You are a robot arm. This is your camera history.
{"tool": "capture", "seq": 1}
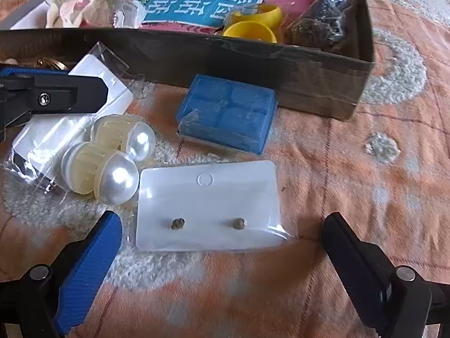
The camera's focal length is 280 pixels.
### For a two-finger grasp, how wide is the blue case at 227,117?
1.7 inches

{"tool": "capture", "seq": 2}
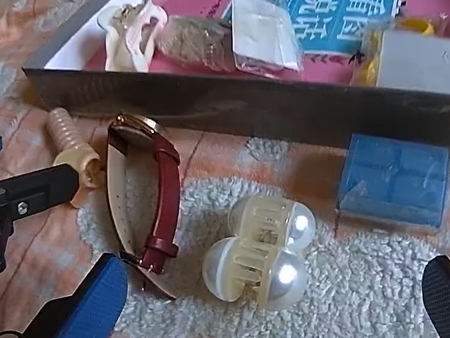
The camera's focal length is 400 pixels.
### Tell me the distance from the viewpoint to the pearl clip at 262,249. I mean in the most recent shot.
5.4 inches

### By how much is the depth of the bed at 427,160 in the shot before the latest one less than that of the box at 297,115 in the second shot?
2.3 inches

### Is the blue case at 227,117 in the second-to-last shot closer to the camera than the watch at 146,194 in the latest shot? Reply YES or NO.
YES

